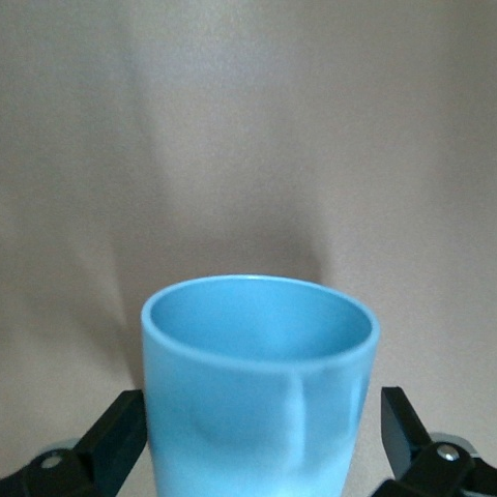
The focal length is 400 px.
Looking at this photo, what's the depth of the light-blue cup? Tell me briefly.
11.0 cm, roughly.
